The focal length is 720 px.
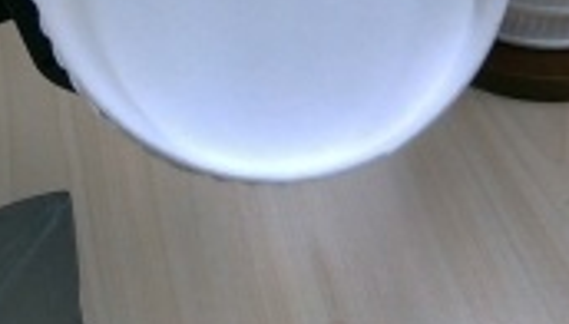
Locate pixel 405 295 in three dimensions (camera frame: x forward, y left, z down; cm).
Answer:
(20.9, -3.5, 3.9)

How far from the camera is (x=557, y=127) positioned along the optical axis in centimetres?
24.2

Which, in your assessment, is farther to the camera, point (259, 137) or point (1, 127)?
point (1, 127)

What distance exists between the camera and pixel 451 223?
0.730 ft

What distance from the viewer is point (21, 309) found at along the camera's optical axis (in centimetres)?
7.8

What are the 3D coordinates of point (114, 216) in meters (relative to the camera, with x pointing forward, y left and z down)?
(0.228, 0.054, 0.017)

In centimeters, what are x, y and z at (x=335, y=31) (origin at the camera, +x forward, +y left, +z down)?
(9.2, -0.7, -1.7)

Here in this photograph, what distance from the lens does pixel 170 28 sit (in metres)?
0.090

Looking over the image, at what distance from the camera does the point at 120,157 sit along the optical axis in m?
0.242

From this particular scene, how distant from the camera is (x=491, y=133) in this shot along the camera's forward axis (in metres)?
0.241

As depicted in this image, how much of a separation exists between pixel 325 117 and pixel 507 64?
17.0 centimetres

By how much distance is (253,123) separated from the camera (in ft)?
0.297

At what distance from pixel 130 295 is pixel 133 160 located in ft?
0.163

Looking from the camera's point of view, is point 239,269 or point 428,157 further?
point 428,157

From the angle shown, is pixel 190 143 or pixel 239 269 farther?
pixel 239 269

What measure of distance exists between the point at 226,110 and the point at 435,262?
14.0cm

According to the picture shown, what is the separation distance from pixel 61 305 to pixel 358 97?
0.149 ft

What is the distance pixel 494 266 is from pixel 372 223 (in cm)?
3.9

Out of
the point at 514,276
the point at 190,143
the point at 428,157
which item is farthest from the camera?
the point at 428,157

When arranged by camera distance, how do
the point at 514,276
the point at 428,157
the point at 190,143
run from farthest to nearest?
the point at 428,157 > the point at 514,276 > the point at 190,143

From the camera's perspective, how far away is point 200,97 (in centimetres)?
9.0

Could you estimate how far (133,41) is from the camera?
0.090m

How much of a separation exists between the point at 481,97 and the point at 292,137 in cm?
17.5
